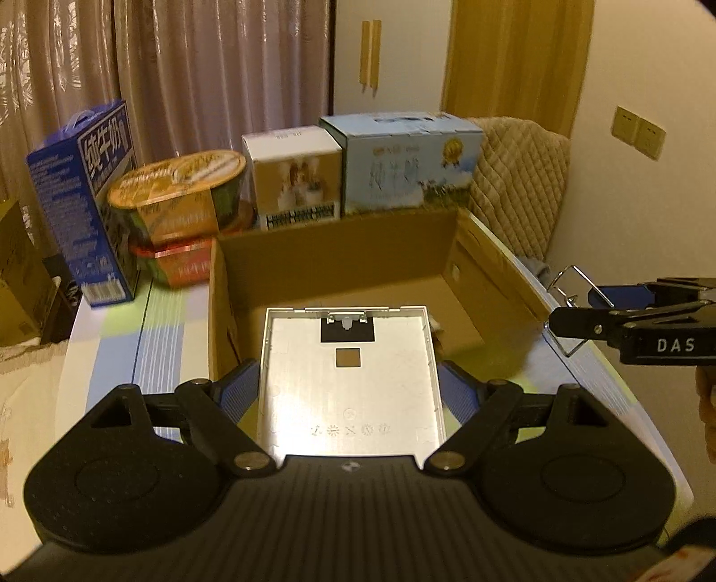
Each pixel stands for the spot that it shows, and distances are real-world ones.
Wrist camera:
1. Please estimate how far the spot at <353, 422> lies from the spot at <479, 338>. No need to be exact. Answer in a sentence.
A string stretched from the spot at <353, 422> to the spot at <479, 338> would measure 35 centimetres.
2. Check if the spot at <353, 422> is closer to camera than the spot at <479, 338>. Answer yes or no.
Yes
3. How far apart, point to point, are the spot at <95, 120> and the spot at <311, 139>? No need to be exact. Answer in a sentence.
A string stretched from the spot at <95, 120> to the spot at <311, 139> would measure 33 centimetres.
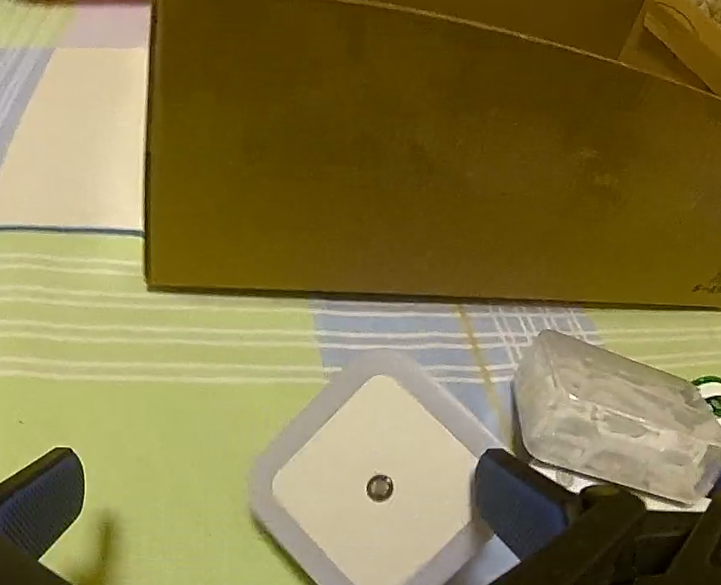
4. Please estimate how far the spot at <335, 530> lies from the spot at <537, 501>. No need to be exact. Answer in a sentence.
A string stretched from the spot at <335, 530> to the spot at <537, 501> would measure 7 centimetres.
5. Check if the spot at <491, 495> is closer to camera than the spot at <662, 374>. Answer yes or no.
Yes
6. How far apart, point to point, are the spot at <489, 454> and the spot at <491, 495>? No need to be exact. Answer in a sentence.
A string stretched from the spot at <489, 454> to the spot at <491, 495> would measure 1 centimetre.
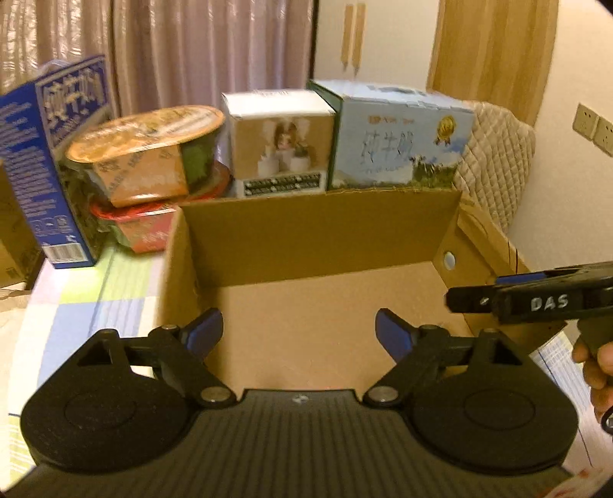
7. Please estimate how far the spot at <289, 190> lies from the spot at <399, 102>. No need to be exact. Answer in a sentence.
A string stretched from the spot at <289, 190> to the spot at <399, 102> would measure 20 centimetres.
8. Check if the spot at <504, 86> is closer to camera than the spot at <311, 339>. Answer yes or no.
No
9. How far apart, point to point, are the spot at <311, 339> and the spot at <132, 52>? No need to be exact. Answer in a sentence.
A string stretched from the spot at <311, 339> to the spot at <132, 52> would measure 125 centimetres.
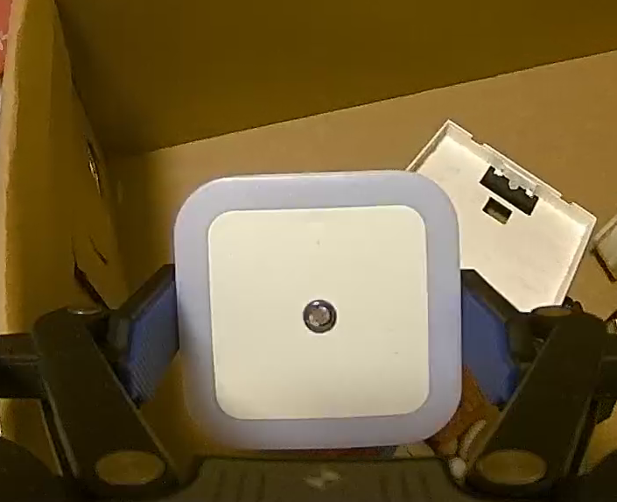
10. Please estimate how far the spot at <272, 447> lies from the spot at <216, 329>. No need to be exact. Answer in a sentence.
A string stretched from the spot at <272, 447> to the spot at <216, 329> would measure 3 centimetres.
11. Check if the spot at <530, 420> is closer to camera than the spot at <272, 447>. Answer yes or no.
Yes
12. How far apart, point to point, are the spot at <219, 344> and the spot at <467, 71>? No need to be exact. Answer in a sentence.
A string stretched from the spot at <219, 344> to the spot at <467, 71> would measure 24 centimetres.
